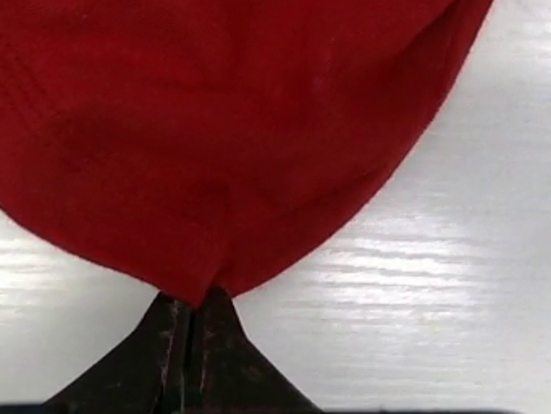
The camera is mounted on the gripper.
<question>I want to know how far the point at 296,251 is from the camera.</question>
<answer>15.6 centimetres</answer>
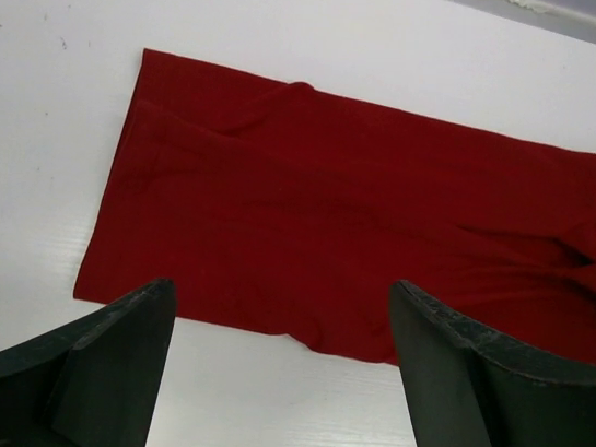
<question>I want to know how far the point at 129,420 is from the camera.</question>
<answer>10.7 centimetres</answer>
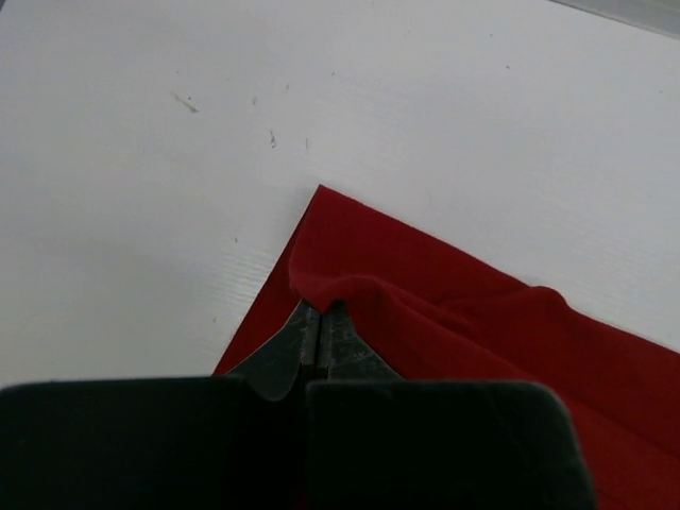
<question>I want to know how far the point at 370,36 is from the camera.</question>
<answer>24.2 centimetres</answer>
